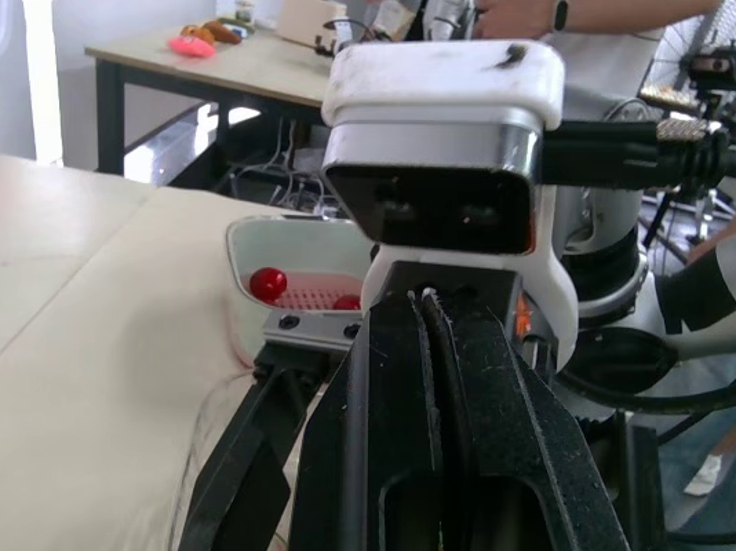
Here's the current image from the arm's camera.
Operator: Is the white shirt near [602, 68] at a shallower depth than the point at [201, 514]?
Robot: no
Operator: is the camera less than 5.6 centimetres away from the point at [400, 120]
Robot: no
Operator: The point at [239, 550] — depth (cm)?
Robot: 8.4 centimetres
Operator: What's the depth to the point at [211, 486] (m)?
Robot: 0.089 metres
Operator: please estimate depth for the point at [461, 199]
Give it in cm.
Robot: 10.4 centimetres
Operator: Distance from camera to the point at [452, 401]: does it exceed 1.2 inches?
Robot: yes
